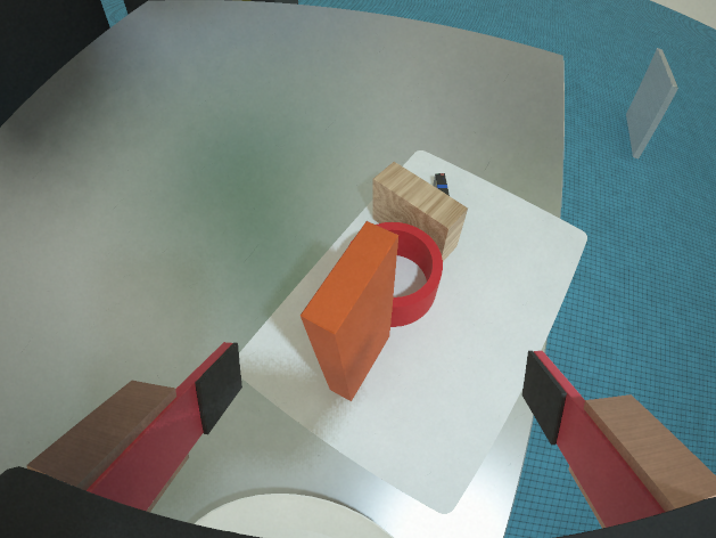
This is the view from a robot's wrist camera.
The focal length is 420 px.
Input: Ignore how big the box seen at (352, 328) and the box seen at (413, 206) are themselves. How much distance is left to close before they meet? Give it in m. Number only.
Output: 0.099
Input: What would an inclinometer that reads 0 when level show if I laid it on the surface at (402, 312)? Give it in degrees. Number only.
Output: 90
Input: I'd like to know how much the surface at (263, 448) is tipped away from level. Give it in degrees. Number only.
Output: 0
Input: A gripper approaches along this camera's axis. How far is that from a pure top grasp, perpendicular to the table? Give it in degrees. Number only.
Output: 30
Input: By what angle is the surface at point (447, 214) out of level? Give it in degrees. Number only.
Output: 0
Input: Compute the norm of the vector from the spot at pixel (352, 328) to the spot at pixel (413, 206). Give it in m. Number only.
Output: 0.189
